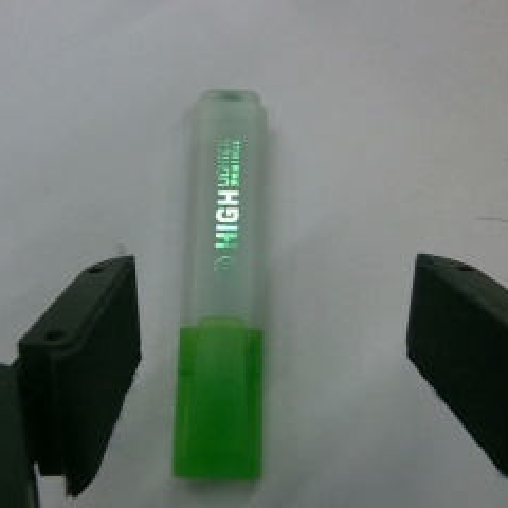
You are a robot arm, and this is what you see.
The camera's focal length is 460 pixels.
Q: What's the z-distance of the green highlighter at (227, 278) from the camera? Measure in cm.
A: about 14.1 cm
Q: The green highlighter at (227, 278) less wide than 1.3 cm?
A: no
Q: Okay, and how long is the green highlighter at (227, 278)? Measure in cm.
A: about 11.8 cm
